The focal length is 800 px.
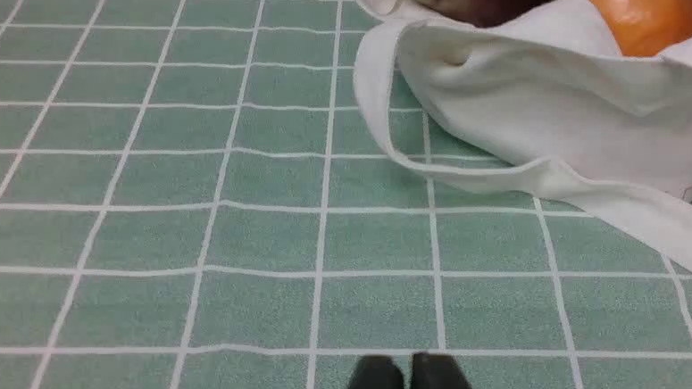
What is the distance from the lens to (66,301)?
0.311 m

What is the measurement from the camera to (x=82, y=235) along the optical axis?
1.110 feet

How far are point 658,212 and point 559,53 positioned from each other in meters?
0.088

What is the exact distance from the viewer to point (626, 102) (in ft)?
0.982

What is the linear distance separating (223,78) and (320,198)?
11.0 cm

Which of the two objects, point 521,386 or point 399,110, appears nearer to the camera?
point 521,386

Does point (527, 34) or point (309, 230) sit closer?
point (527, 34)

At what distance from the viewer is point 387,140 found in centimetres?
31.6

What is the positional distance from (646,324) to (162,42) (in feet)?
0.975

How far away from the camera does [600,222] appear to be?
1.119 ft

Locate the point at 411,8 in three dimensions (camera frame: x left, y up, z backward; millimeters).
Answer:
(-31, 88, -384)

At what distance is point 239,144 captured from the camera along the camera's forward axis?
0.384 meters

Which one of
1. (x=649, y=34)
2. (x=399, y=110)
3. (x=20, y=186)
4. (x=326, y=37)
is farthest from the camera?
(x=326, y=37)

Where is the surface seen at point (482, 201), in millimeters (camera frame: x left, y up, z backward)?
(-60, -3, -353)

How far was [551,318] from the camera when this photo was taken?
0.992 ft

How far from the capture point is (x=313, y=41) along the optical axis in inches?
18.02

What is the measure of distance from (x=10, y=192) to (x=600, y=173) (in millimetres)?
253

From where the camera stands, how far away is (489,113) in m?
0.344

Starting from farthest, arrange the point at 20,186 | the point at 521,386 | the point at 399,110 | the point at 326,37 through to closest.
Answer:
the point at 326,37 → the point at 399,110 → the point at 20,186 → the point at 521,386

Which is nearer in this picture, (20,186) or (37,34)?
(20,186)

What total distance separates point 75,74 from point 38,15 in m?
0.070

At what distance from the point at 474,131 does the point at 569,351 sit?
4.39 inches

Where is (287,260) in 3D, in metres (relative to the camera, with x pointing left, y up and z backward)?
(0.023, -0.027, -0.327)
